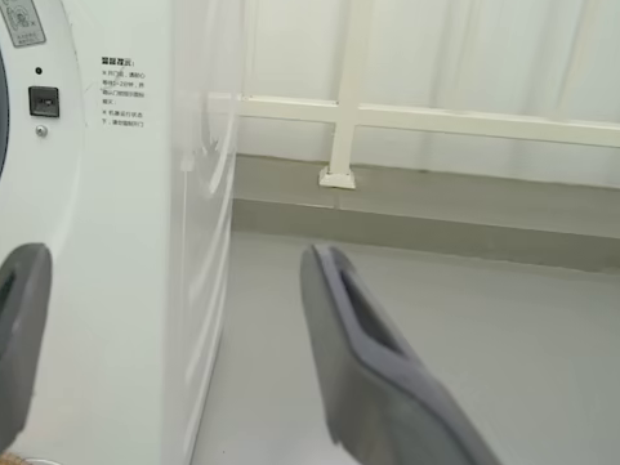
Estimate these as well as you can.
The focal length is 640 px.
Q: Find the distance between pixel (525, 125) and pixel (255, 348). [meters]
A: Around 0.67 meters.
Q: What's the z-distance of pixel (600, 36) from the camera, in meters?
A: Around 1.24 meters.
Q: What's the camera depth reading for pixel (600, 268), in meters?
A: Around 1.32 meters.
